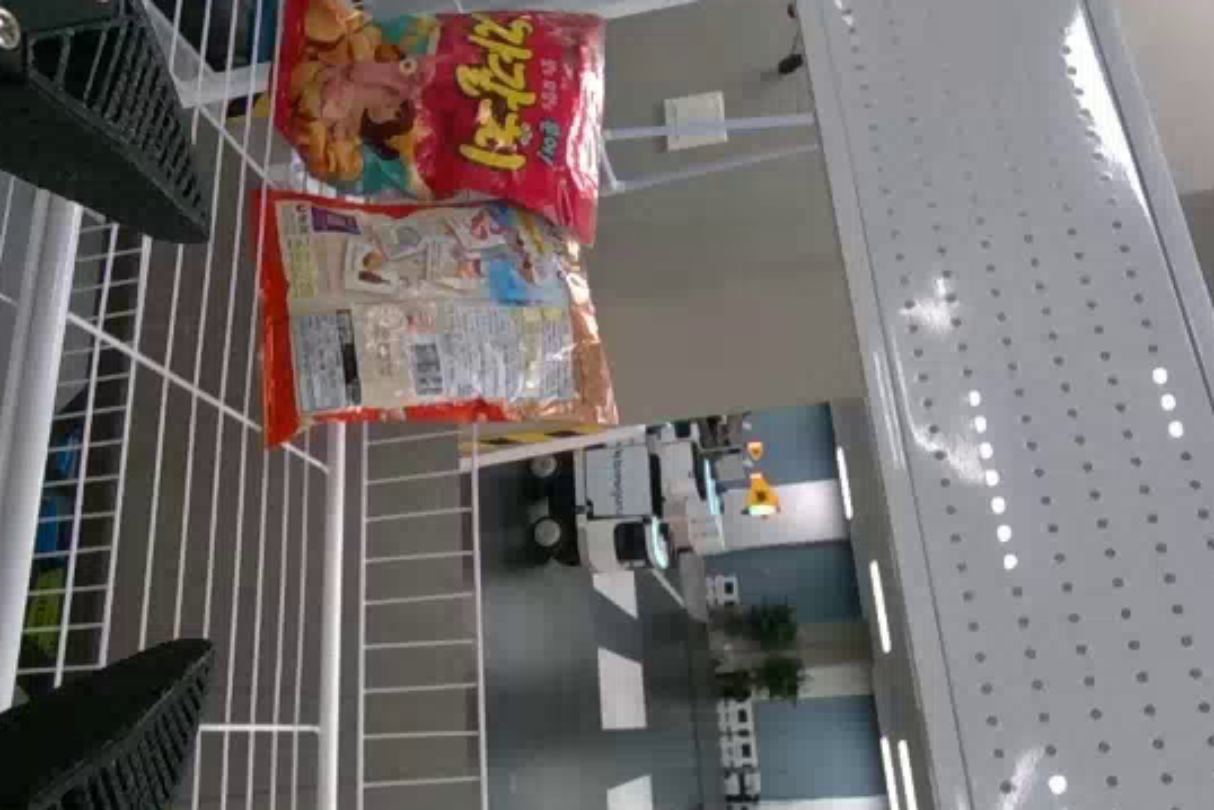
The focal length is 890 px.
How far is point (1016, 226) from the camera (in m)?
0.54
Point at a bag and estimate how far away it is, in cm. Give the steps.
Location: (420, 104)
Edge pixels: (276, 75), (598, 131)
Span in pixels = sqrt((598 - 276)^2 + (131 - 75)^2) = 327 px
Real span: about 21.6 cm
Depth = focal length * real span / span in pixels = 890 * 21.6 / 327 = 58.8 cm
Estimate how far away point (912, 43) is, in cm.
58.8
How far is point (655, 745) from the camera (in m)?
7.33
